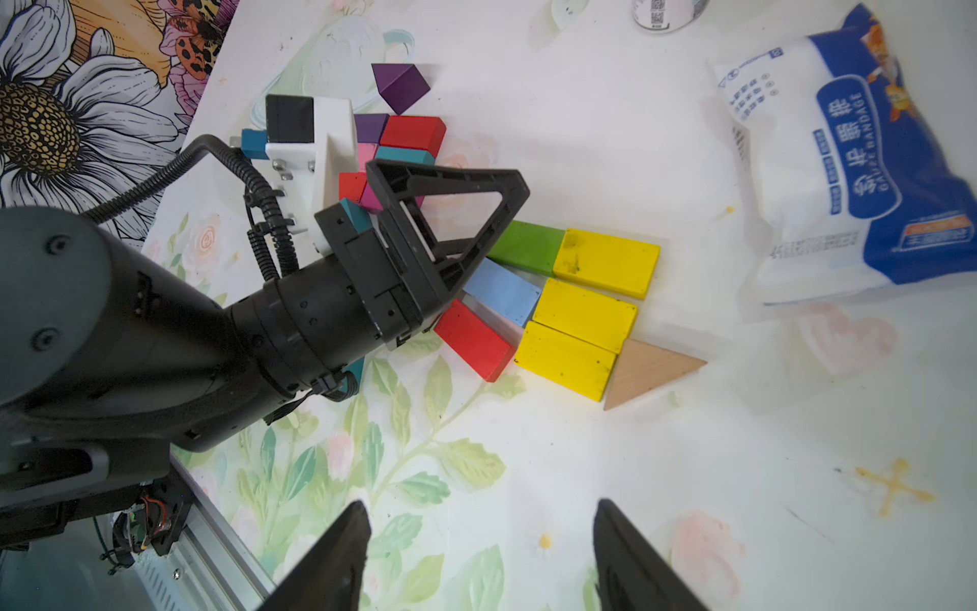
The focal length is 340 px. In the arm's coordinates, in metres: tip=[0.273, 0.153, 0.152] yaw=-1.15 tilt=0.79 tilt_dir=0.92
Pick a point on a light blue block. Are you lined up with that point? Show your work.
Light blue block: at (496, 287)
Where the gripper would land, going straight down: (578, 448)
Gap right in the image ≈ -0.051 m
Gap up in the image ≈ 0.104 m
Image right, in the arm's axes = (cos(yaw), sin(yaw)) = (cos(-1.15), sin(-1.15)) = (0.408, -0.913)
Image up, in the arm's axes = (-sin(yaw), cos(yaw)) = (0.913, 0.408)
Move = gap right × image right + gap up × image up = -0.051 × (0.408, -0.913) + 0.104 × (0.913, 0.408) = (0.074, 0.089) m
New position = tip + move = (0.273, 0.153) + (0.074, 0.089) = (0.347, 0.242) m
Length of the move = √(0.074² + 0.089²) = 0.116 m
Lined up (within 0.02 m)? 0.116 ≥ 0.02, so no
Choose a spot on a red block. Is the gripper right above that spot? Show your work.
Red block: at (466, 334)
Where the gripper would land, going straight down: (578, 448)
Gap right in the image ≈ -0.075 m
Gap up in the image ≈ 0.072 m
Image right, in the arm's axes = (cos(yaw), sin(yaw)) = (cos(-1.15), sin(-1.15)) = (0.408, -0.913)
Image up, in the arm's axes = (-sin(yaw), cos(yaw)) = (0.913, 0.408)
Move = gap right × image right + gap up × image up = -0.075 × (0.408, -0.913) + 0.072 × (0.913, 0.408) = (0.035, 0.098) m
New position = tip + move = (0.273, 0.153) + (0.035, 0.098) = (0.308, 0.251) m
Length of the move = √(0.035² + 0.098²) = 0.104 m
Lined up (within 0.02 m)? 0.104 ≥ 0.02, so no
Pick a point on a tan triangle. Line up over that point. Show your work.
Tan triangle: at (649, 365)
Where the gripper would land, going straight down: (578, 448)
Gap right in the image ≈ 0.046 m
Gap up in the image ≈ 0.047 m
Image right, in the arm's axes = (cos(yaw), sin(yaw)) = (cos(-1.15), sin(-1.15)) = (0.408, -0.913)
Image up, in the arm's axes = (-sin(yaw), cos(yaw)) = (0.913, 0.408)
Move = gap right × image right + gap up × image up = 0.046 × (0.408, -0.913) + 0.047 × (0.913, 0.408) = (0.062, -0.023) m
New position = tip + move = (0.273, 0.153) + (0.062, -0.023) = (0.335, 0.130) m
Length of the move = √(0.062² + (-0.023)²) = 0.066 m
Lined up to begin with (within 0.02 m)? 0.066 ≥ 0.02, so no
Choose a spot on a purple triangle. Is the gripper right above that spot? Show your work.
Purple triangle: at (388, 73)
Where the gripper would land, going straight down: (578, 448)
Gap right in the image ≈ -0.155 m
Gap up in the image ≈ 0.309 m
Image right, in the arm's axes = (cos(yaw), sin(yaw)) = (cos(-1.15), sin(-1.15)) = (0.408, -0.913)
Image up, in the arm's axes = (-sin(yaw), cos(yaw)) = (0.913, 0.408)
Move = gap right × image right + gap up × image up = -0.155 × (0.408, -0.913) + 0.309 × (0.913, 0.408) = (0.219, 0.268) m
New position = tip + move = (0.273, 0.153) + (0.219, 0.268) = (0.492, 0.421) m
Length of the move = √(0.219² + 0.268²) = 0.346 m
Lined up (within 0.02 m)? 0.346 ≥ 0.02, so no
